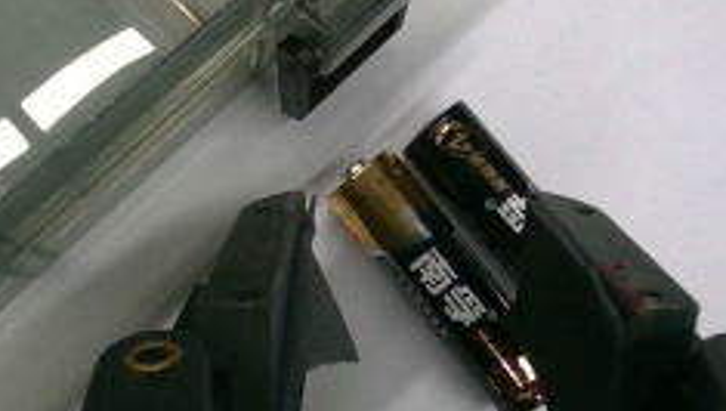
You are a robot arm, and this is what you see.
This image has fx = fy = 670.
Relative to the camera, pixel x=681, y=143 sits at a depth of 14 cm.
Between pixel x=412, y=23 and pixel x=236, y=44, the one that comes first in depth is pixel x=236, y=44.
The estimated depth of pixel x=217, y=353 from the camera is 7 cm.
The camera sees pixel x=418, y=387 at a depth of 12 cm.
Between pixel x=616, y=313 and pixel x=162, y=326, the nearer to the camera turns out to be pixel x=616, y=313.
